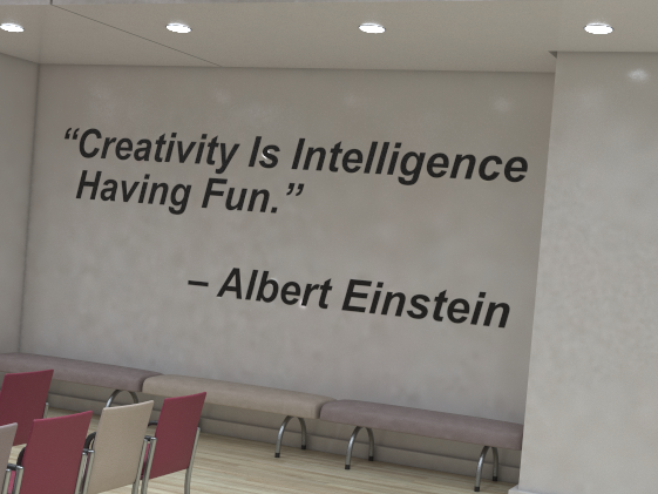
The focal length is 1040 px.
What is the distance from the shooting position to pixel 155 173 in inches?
415

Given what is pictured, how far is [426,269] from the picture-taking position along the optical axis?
9.20m

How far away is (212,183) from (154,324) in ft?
5.01

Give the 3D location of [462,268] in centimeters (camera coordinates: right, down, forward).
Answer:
(117, 18, 905)

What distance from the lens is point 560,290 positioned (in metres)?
7.79

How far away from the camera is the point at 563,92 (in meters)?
7.84

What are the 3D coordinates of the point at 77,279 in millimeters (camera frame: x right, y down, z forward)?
(-2546, 344, 10921)

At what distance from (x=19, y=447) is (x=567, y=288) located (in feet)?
15.4

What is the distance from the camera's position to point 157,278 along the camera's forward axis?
10.5 m

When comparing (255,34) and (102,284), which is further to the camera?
(102,284)

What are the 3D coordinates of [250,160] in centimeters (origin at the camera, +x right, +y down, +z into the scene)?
(-74, -82, 1005)

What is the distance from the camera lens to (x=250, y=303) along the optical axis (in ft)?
32.8

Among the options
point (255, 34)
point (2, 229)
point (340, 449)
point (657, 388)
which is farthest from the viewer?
point (2, 229)

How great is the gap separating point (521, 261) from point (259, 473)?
2.82 m

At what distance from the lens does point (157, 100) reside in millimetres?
10545

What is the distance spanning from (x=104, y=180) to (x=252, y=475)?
3857 millimetres

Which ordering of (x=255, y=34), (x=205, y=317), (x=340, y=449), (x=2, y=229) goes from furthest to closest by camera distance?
1. (x=2, y=229)
2. (x=205, y=317)
3. (x=340, y=449)
4. (x=255, y=34)

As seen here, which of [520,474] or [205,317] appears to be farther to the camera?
[205,317]

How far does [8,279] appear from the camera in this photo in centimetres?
1103

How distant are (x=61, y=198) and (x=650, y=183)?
20.3ft

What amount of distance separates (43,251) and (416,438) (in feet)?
14.8

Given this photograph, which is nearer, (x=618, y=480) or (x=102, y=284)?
(x=618, y=480)

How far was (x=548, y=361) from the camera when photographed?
25.6ft
